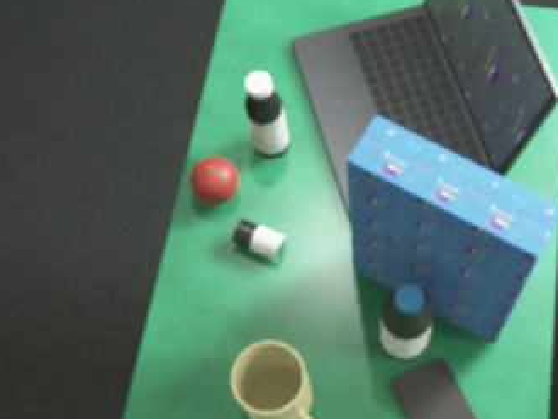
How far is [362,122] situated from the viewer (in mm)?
1128

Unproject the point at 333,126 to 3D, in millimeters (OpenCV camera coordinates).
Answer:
(74, -113, 1130)

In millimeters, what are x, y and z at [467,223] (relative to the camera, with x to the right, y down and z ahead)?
(174, 12, 757)

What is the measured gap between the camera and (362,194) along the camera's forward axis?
841 mm

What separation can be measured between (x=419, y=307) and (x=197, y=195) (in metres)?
0.354

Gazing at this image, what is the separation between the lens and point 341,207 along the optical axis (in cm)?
109.0

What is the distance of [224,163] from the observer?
1.077 meters

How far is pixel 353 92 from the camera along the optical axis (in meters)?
1.150

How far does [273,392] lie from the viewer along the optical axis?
0.990m

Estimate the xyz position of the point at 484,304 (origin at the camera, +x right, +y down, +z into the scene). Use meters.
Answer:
(0.227, 0.105, 0.900)

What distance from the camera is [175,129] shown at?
2.218 meters

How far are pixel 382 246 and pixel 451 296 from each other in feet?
0.326

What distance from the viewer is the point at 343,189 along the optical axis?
3.571 feet

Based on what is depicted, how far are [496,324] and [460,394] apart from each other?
9.8cm

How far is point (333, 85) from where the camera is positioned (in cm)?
115.8
